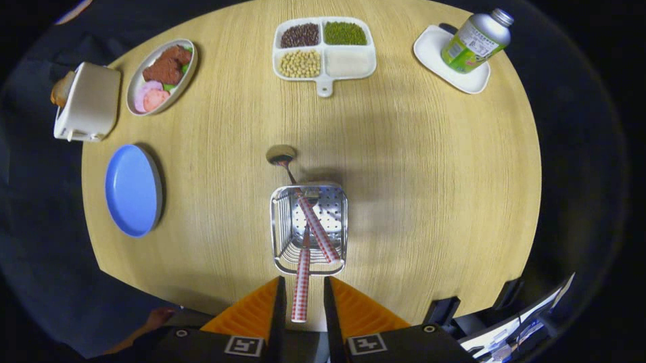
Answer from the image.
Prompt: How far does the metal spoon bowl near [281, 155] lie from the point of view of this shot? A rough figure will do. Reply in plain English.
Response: The camera is 291mm from the metal spoon bowl near [281, 155].

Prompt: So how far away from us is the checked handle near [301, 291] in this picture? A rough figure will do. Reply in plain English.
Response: Roughly 177mm.

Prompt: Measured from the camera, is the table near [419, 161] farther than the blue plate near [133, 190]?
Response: Nope

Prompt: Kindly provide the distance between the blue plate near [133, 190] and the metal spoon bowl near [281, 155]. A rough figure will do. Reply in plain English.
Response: Around 341mm.

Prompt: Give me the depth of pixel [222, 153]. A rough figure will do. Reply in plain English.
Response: 315mm, roughly.

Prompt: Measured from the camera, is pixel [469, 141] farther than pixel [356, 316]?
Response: Yep

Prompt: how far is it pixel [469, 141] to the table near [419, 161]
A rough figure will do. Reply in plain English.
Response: Approximately 95mm.

